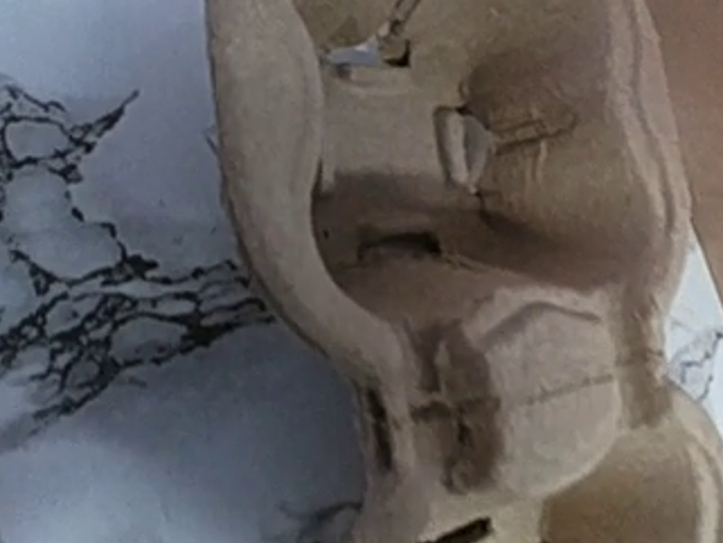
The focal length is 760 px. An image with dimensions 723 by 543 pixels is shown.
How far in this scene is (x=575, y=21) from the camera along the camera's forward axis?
0.151m

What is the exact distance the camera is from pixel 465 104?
174 millimetres

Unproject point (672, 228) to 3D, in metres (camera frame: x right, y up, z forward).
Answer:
(0.061, 0.009, 0.141)

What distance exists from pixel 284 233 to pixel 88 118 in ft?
0.207

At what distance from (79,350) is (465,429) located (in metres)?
0.073

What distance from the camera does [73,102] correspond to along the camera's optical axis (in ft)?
0.468

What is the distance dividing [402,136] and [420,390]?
7.7cm

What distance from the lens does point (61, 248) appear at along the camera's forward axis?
13.8 cm

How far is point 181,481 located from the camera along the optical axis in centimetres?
14.2

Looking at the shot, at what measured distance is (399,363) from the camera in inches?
4.40

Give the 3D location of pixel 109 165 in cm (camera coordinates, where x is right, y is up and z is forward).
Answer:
(-5.0, 2.1, 14.5)

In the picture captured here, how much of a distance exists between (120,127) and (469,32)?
7.7 centimetres

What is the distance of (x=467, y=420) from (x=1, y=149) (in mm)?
99

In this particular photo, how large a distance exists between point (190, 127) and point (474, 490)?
93mm

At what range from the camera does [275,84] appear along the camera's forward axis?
0.362ft

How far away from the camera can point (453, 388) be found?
11.2cm

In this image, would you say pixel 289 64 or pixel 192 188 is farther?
pixel 192 188

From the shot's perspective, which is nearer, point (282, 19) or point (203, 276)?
point (282, 19)

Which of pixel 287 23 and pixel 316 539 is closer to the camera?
pixel 287 23

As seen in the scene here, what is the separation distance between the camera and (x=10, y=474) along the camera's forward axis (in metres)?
0.126

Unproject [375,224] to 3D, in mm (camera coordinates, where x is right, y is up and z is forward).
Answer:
(3, 10, 164)
